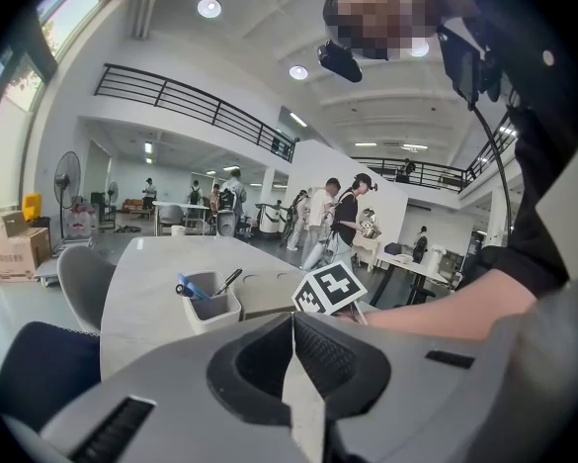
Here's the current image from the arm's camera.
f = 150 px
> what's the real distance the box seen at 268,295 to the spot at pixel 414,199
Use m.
5.22
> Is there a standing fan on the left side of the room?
Yes, there is.
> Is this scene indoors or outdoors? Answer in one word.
Indoors
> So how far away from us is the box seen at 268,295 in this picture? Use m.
0.38
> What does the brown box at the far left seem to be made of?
It seems to be made of cardboard.
